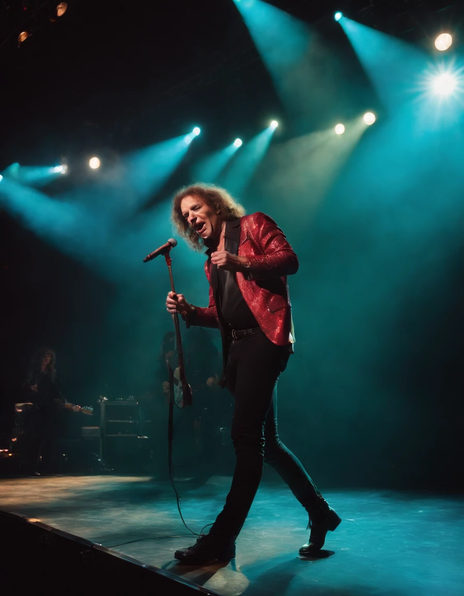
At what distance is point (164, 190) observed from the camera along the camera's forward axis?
9328 millimetres

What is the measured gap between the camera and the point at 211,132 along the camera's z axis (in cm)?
852

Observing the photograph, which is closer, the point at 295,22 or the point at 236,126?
the point at 295,22

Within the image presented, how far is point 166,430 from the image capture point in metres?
6.71

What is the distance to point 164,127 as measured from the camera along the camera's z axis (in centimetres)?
862

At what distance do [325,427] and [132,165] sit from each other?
594 cm

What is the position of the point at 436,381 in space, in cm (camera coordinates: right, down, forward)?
(268, 109, 632)

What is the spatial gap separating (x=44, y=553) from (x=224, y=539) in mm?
1072

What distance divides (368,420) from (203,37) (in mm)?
5749

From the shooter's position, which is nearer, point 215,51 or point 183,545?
point 183,545

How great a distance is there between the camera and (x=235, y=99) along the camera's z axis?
7.69m

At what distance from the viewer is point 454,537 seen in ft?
8.62

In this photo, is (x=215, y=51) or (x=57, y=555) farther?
(x=215, y=51)

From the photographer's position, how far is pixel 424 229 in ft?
22.5

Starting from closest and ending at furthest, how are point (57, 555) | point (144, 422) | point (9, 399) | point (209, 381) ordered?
point (57, 555) → point (209, 381) → point (144, 422) → point (9, 399)

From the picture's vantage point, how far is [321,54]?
6.61m

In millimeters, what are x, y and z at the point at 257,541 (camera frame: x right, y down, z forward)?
(134, 1300, 2572)

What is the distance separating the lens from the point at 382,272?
7.12 m

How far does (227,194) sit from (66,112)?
6.58 m

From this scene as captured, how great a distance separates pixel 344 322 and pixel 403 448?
197 centimetres

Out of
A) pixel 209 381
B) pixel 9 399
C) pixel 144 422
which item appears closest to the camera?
pixel 209 381

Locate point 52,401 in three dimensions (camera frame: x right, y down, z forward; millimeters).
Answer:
(-2736, 1578, 7344)

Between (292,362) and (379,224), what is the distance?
2.48m
